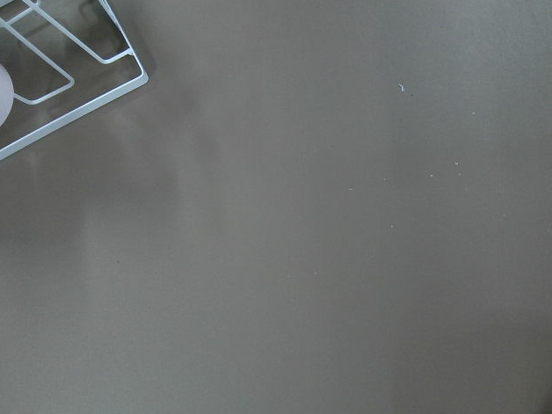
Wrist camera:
[INFO] the spot at <177, 365> z distance from camera: 35.1 cm
[INFO] camera-to-spot at <299, 224> distance: 36.2 cm
[INFO] the spot at <440, 135> camera range: 37.0 cm
[INFO] the spot at <155, 399> z-depth: 34.9 cm
